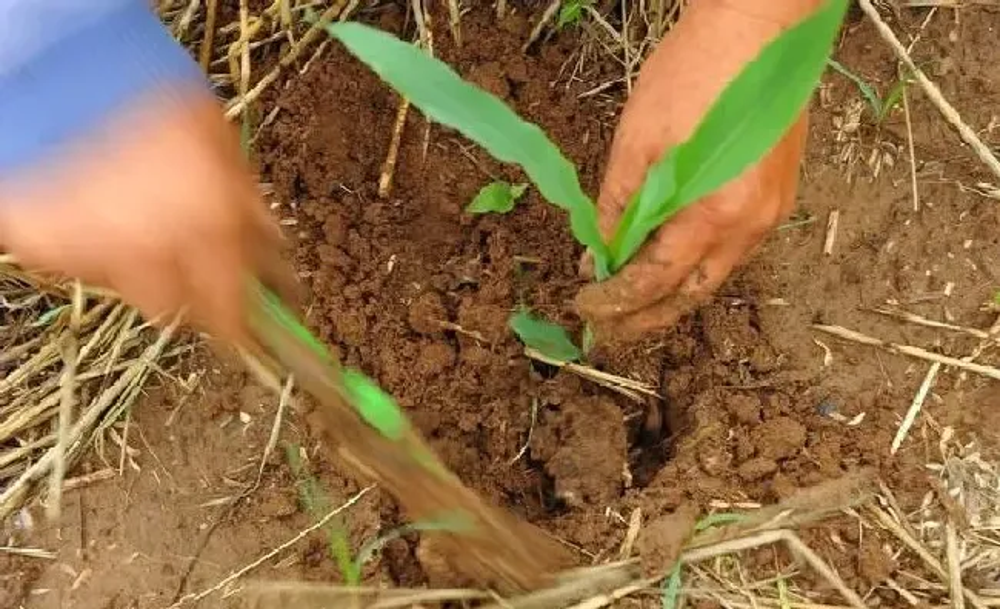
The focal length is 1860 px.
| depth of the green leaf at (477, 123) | 775 millimetres |
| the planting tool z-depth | 858 millimetres |
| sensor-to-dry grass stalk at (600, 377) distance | 1008 millimetres |
